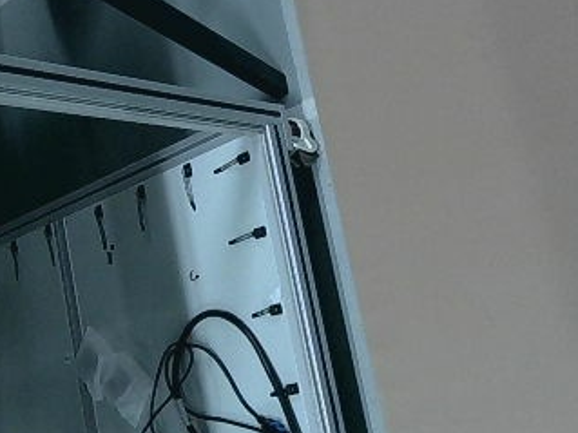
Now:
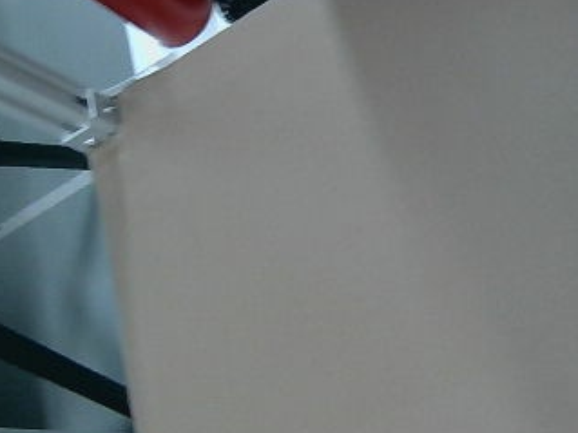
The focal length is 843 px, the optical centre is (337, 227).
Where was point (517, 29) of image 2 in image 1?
out of view
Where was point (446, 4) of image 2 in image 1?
out of view
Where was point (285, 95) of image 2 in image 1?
out of view
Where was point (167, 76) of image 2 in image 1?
out of view
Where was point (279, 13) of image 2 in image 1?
out of view
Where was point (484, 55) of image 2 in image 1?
out of view
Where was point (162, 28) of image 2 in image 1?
out of view
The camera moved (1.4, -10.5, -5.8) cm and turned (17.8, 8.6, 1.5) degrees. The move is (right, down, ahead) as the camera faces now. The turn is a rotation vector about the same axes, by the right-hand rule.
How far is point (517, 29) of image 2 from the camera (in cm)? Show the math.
Match in image 1: out of view, so can't triangulate
Depth ≈ 49.7 cm
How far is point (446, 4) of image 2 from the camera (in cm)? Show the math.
Match in image 1: out of view, so can't triangulate
Depth ≈ 53.0 cm
